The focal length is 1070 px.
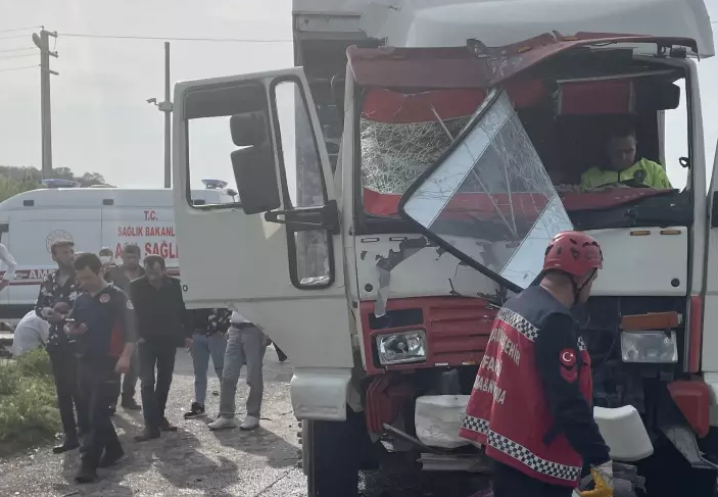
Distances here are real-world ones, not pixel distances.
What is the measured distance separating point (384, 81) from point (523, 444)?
2183 millimetres

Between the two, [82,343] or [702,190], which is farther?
[82,343]

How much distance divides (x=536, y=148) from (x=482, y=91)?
0.44m

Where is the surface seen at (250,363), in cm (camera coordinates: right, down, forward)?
(-104, 112, 1044)

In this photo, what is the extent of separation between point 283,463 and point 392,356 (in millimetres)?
3579

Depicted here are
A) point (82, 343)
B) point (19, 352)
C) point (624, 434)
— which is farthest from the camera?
point (19, 352)

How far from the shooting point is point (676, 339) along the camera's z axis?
17.8 feet

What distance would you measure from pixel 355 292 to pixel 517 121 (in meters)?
1.22

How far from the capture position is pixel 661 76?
561cm

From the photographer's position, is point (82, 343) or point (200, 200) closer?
point (200, 200)

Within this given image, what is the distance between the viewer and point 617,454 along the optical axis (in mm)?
5056

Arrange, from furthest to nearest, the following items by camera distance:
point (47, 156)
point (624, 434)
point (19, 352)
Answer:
point (47, 156) → point (19, 352) → point (624, 434)

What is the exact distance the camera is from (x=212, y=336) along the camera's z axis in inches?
436

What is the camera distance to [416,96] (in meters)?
5.64

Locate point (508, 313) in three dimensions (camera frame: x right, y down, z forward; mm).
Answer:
(612, 268, 4364)

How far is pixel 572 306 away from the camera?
4.46 m

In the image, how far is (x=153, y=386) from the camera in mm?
10140

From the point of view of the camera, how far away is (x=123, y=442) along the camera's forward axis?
9779 millimetres

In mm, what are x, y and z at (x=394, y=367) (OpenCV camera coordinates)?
(183, 610, 5458)

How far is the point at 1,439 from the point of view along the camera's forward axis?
929cm

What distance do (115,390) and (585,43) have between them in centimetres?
548

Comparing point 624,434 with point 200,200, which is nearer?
point 624,434

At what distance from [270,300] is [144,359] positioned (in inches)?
173
